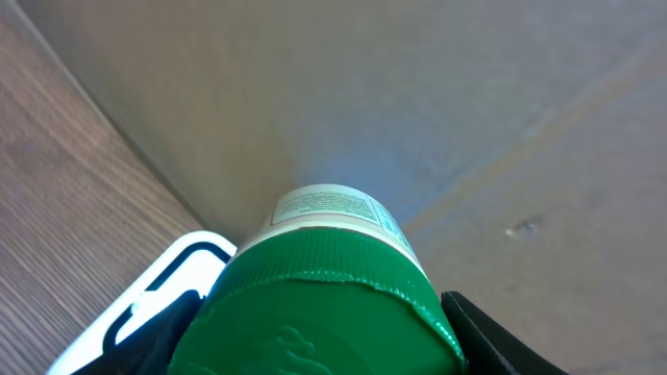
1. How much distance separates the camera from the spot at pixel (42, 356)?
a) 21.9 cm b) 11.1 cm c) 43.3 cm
a
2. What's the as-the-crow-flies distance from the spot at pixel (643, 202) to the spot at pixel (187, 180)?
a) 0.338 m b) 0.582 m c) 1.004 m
a
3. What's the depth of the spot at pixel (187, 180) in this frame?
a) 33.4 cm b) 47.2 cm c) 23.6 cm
a
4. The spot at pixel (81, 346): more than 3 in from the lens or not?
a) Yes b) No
a
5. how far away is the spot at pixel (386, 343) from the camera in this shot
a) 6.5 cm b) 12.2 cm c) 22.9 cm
a
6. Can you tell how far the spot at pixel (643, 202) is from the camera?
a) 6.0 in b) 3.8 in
a
